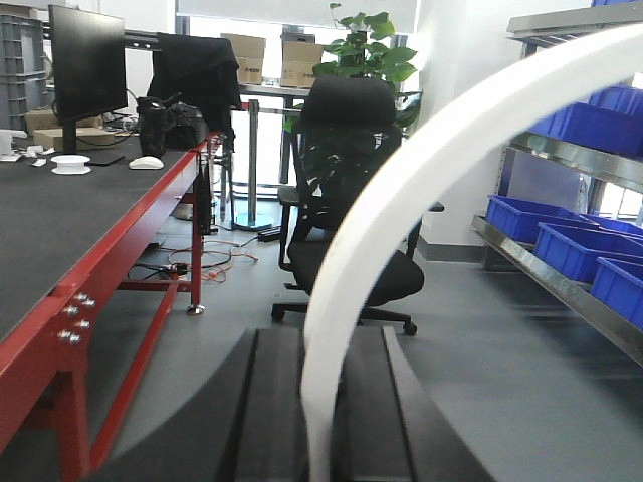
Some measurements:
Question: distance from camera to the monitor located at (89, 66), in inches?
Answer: Its depth is about 59.7 in.

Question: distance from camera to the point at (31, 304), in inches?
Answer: Its depth is about 29.2 in.

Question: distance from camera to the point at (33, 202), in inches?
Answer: Its depth is about 46.9 in.

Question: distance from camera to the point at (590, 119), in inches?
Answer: Its depth is about 82.2 in.

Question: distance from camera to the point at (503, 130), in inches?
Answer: Its depth is about 3.0 in.

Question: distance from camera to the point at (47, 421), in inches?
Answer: Its depth is about 33.2 in.

